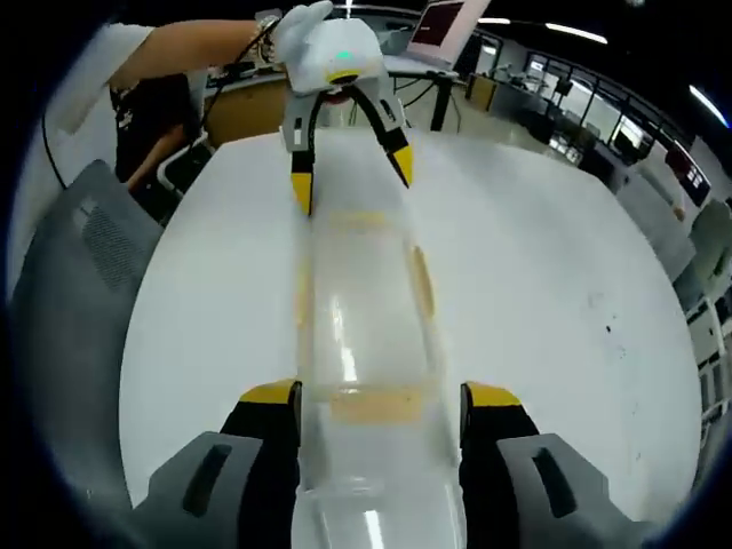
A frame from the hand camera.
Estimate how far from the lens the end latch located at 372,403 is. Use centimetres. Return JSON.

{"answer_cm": 16}

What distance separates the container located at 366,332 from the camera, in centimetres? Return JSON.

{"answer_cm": 19}

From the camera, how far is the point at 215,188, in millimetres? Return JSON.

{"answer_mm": 295}

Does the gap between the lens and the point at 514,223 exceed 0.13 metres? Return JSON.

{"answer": true}

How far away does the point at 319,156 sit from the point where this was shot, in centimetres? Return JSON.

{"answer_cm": 35}

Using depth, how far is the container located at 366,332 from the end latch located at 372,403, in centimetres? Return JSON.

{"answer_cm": 6}

